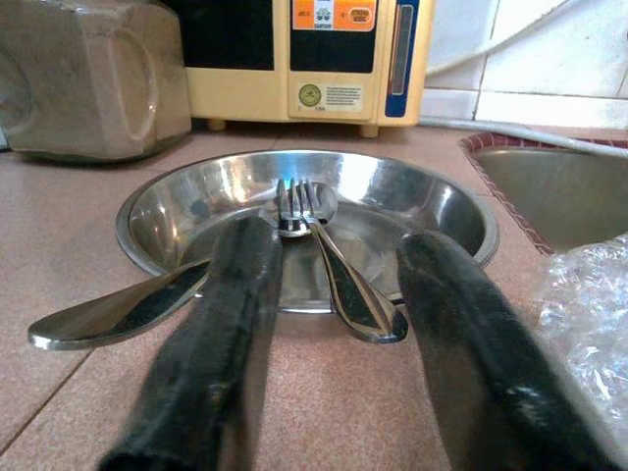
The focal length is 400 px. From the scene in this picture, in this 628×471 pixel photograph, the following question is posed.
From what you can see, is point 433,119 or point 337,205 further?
point 433,119

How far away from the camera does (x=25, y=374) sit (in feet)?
0.43

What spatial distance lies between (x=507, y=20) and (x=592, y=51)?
0.11m

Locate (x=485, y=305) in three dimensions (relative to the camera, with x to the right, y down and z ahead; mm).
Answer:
(30, 12, 70)

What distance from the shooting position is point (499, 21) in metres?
0.45

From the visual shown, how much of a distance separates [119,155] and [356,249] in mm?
196

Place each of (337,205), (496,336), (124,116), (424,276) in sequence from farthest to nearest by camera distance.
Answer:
(124,116) → (337,205) → (424,276) → (496,336)

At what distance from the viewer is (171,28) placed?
310 mm

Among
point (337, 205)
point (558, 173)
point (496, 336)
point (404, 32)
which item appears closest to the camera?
point (496, 336)

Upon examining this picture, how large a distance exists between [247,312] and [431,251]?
0.05 m

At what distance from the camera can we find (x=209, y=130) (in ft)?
1.29

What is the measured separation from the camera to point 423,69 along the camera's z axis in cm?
34.5

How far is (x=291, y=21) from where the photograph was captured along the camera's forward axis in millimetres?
325

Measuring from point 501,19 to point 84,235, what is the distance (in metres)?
0.48

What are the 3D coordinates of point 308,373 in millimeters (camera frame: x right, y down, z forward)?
(-3, 46, 134)

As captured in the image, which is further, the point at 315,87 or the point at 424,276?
the point at 315,87

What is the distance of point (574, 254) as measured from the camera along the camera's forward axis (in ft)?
0.42

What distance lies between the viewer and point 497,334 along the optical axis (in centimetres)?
6.5

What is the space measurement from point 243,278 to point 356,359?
7.4 cm

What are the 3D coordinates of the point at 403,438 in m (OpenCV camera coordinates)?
(0.025, 0.057, 0.114)

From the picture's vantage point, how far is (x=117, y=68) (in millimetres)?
266

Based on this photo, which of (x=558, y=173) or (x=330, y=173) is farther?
(x=558, y=173)

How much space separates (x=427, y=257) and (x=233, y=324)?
0.160 feet
